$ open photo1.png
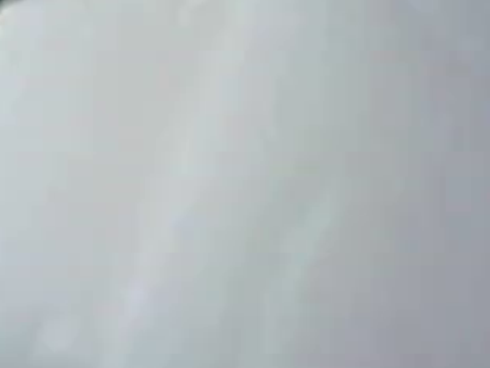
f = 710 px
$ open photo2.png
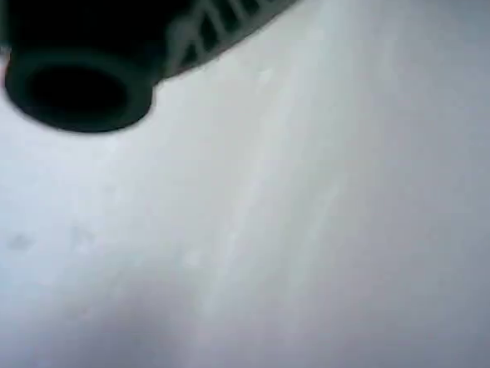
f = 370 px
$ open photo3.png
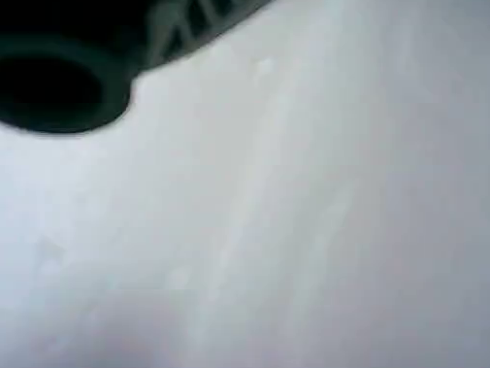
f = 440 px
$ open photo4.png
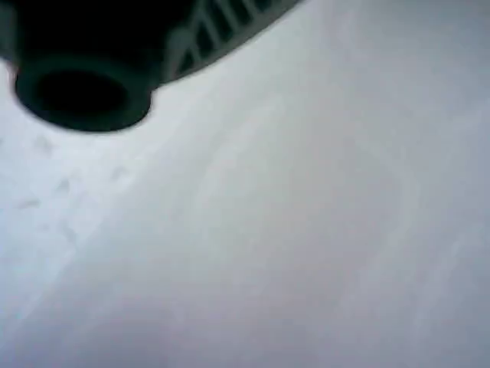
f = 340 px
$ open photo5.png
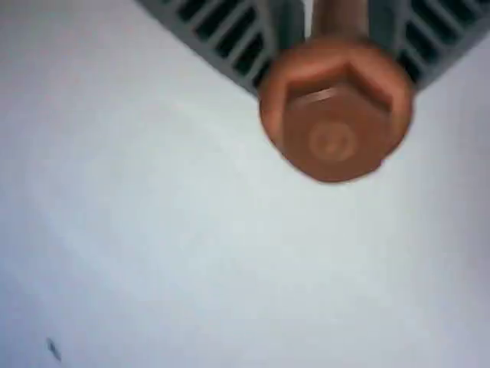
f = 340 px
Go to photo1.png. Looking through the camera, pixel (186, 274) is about 207 millimetres away.
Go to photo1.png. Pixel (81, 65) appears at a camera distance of 191 millimetres.
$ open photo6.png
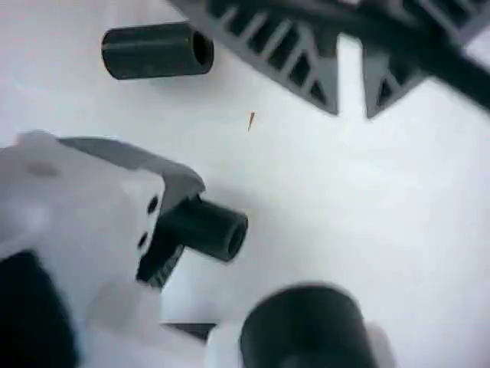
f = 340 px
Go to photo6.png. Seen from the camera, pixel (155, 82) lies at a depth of 280 millimetres.
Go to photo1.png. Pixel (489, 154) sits 207 millimetres from the camera.
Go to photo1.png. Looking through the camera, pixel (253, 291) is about 210 millimetres away.
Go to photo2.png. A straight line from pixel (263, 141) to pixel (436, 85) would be 92 millimetres long.
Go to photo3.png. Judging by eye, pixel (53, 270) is 212 millimetres from the camera.
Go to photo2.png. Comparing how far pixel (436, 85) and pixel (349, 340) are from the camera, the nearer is pixel (436, 85).
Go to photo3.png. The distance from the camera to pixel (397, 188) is 201 millimetres.
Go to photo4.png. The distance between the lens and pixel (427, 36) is 214 millimetres.
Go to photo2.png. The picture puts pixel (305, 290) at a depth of 217 millimetres.
